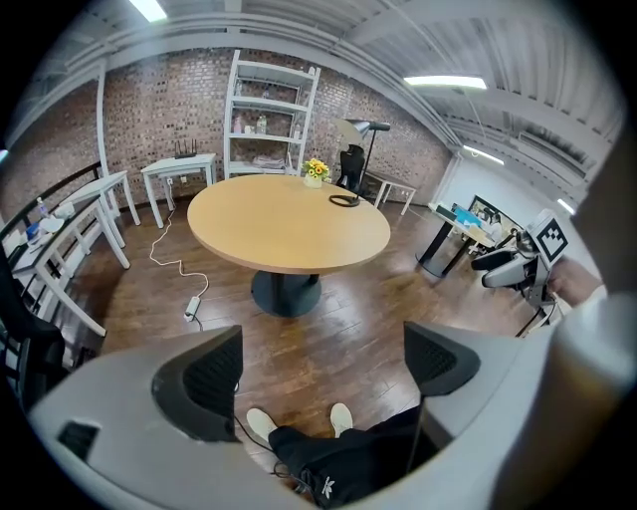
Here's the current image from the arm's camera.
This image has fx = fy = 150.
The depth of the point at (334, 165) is 296.5 centimeters.
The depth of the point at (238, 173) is 224.7 centimeters.
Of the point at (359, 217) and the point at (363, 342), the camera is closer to the point at (359, 217).
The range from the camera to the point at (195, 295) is 99.8 centimeters.
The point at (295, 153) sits 247.0 centimeters from the camera.
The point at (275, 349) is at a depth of 87.8 centimeters.
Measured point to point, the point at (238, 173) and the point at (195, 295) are 217.6 centimeters apart.
